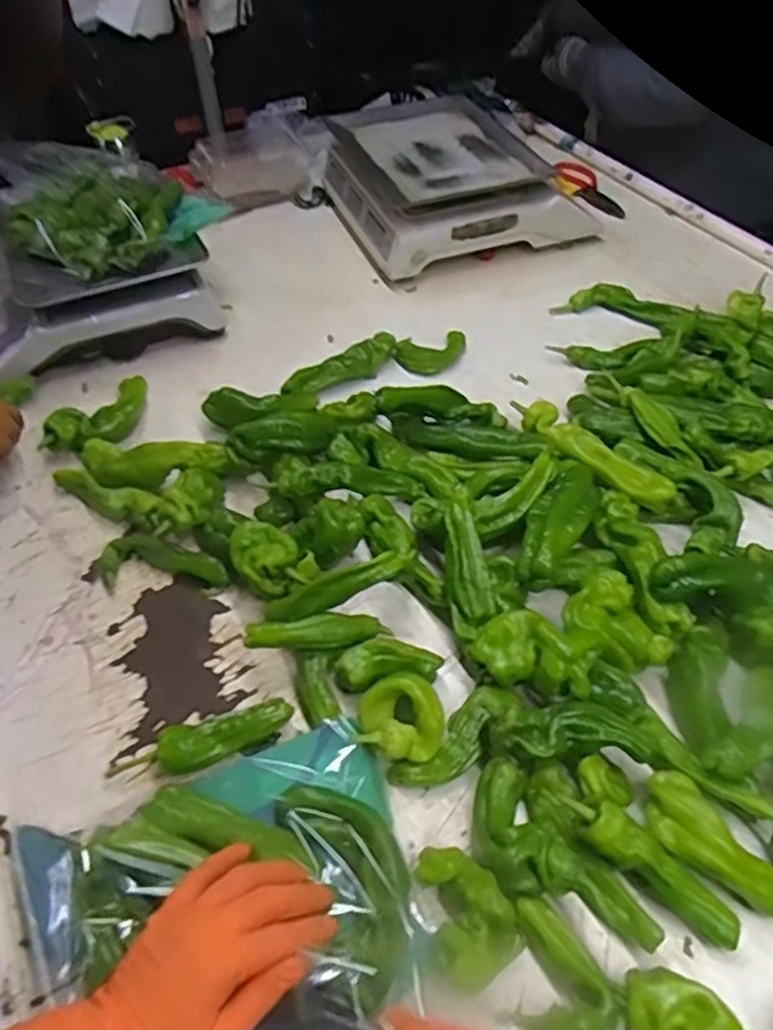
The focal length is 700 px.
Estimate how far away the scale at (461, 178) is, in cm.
114.3
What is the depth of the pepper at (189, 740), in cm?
57.9
